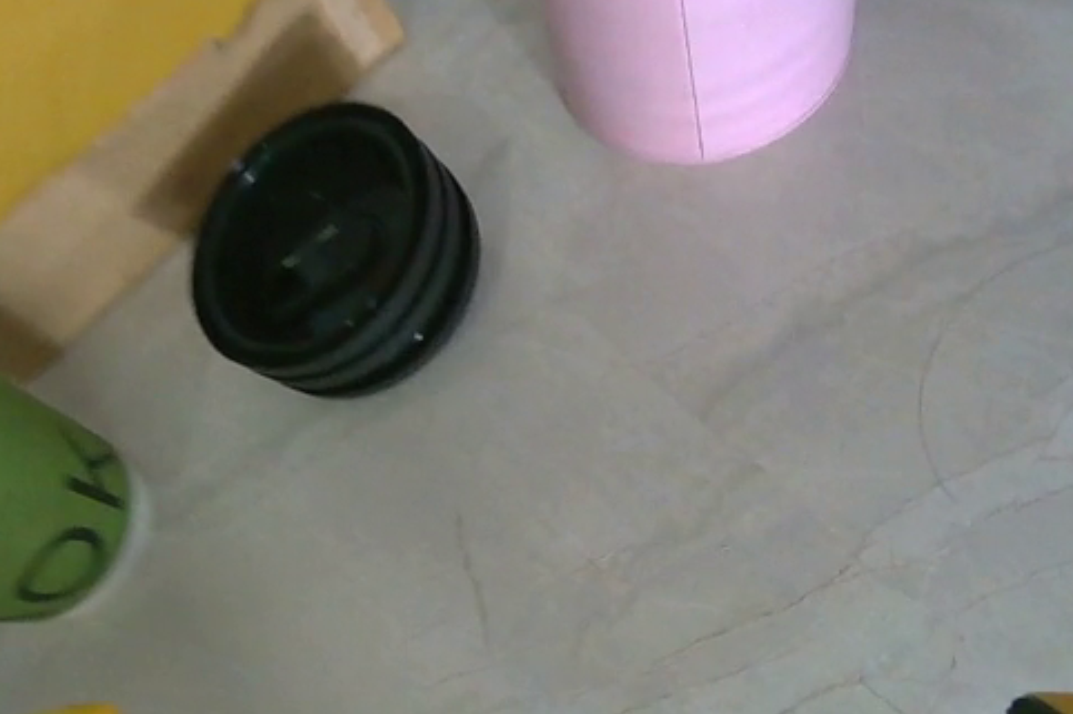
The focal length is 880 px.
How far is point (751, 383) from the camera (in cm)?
26.6
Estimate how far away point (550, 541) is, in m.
0.265
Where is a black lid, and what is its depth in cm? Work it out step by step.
Location: (335, 250)
Edges: (231, 362), (435, 159)
Size in pixels = √((435 - 231)² + (362 - 159)²) = 288 px
Real size ≈ 8.7 cm
Distance from the camera = focal length · real size / size in pixels = 880 · 8.7 / 288 = 26.6 cm
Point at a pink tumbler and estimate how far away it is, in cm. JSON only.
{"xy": [686, 5], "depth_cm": 23.1}
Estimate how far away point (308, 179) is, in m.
0.288
